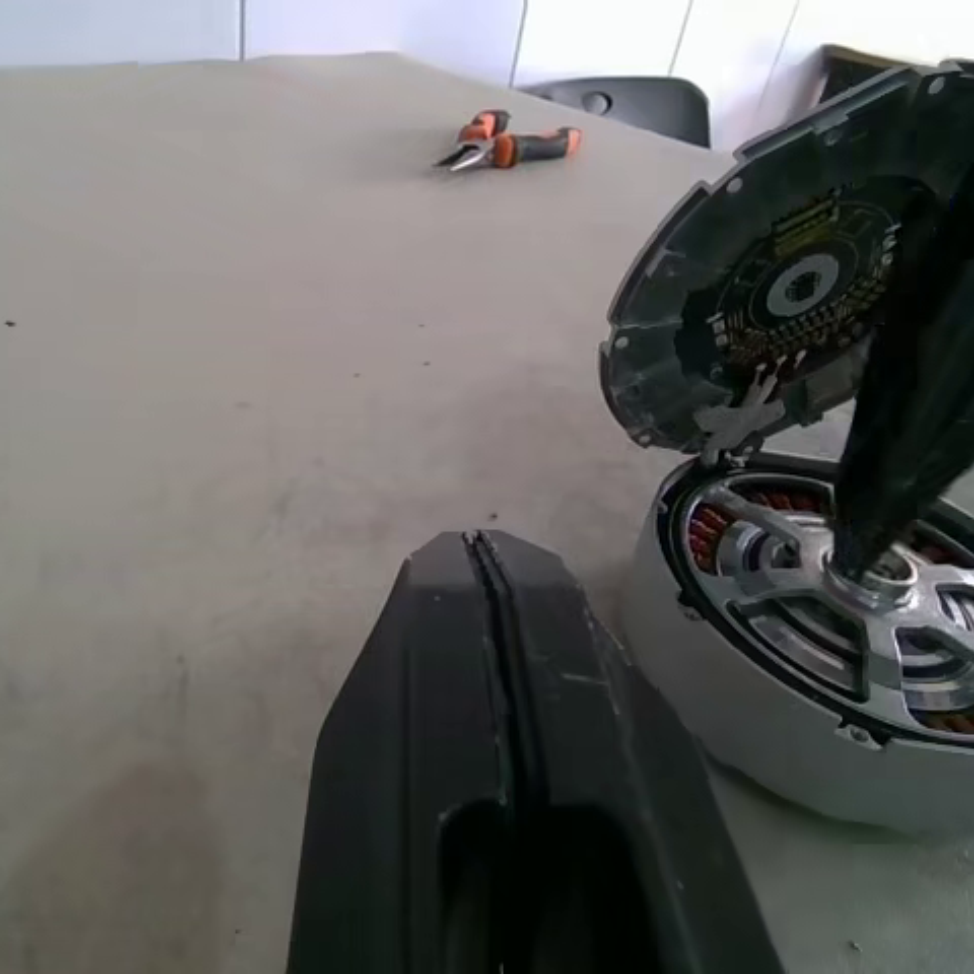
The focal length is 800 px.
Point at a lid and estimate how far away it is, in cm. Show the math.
Pixel: (747, 313)
Edges: (670, 448), (906, 69)
Apparent size = √((906 - 670)² + (448 - 69)²) = 446 px
Actual size ≈ 7.7 cm
Distance from the camera = focal length × actual size / apparent size = 800 × 7.7 / 446 = 13.8 cm
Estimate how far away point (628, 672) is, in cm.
7.0
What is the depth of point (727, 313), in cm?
14.5
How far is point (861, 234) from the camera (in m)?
0.132
